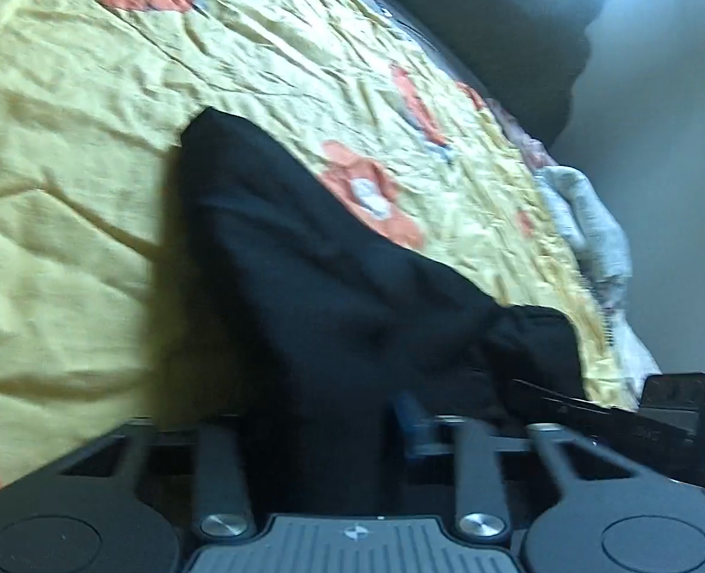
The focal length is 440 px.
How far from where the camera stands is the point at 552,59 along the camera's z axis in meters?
1.56

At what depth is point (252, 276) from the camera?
132 mm

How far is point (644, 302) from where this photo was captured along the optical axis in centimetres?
160.8

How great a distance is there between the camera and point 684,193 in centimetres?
151.2

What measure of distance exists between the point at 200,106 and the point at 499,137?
0.75 meters

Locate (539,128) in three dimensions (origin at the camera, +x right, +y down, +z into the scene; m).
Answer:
(0.902, -0.770, 1.892)

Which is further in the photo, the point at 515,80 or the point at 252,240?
the point at 515,80

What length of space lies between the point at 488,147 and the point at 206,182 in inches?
26.28

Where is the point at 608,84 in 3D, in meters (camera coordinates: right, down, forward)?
(1.276, -1.022, 1.756)

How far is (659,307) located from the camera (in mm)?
1559

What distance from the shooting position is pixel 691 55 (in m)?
1.48

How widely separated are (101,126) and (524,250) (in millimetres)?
511

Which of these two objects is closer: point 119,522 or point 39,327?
point 119,522

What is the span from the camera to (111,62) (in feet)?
0.55

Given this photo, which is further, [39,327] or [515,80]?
[515,80]

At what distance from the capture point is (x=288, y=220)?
0.16 m

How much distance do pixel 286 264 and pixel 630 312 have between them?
6.388 feet

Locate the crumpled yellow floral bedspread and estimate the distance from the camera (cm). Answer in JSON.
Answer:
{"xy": [36, 136], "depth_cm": 12.3}
